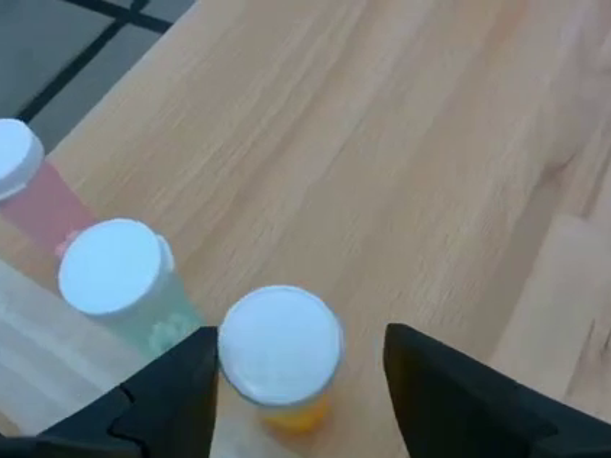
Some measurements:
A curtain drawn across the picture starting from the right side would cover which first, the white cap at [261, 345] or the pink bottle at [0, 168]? the white cap
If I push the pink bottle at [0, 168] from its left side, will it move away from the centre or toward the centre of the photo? toward the centre
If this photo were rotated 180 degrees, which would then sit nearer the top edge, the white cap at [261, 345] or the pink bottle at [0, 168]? the white cap
